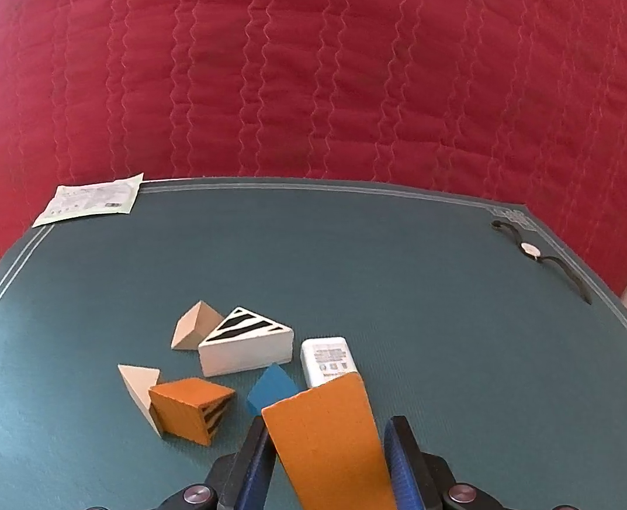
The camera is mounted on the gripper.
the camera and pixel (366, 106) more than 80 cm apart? Nope.
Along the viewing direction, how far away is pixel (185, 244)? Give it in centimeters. 34.6 cm.
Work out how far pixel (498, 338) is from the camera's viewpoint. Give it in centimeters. 27.2 cm.
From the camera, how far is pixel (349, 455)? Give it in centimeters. 9.2 cm.
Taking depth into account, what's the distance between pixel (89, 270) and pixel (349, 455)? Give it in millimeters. 312 mm.
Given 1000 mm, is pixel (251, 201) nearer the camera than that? Yep.
